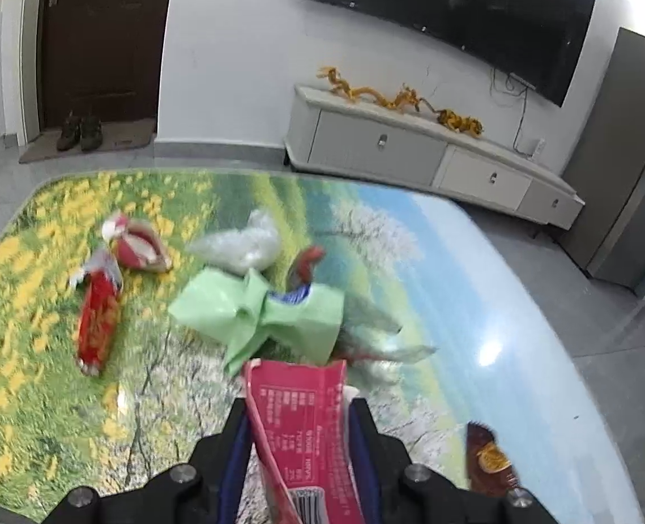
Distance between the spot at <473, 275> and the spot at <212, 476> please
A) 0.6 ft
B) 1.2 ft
B) 1.2 ft
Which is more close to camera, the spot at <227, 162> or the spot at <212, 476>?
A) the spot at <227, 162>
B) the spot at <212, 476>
B) the spot at <212, 476>
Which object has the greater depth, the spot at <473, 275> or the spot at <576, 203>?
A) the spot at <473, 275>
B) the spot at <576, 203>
B) the spot at <576, 203>
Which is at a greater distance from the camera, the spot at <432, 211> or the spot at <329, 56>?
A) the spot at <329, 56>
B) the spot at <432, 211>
A) the spot at <329, 56>
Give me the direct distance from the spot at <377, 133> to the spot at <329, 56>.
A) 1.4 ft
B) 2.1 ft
A) 1.4 ft
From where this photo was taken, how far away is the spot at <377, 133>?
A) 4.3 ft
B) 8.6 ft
A) 4.3 ft
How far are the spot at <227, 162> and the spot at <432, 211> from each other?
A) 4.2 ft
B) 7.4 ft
A) 4.2 ft
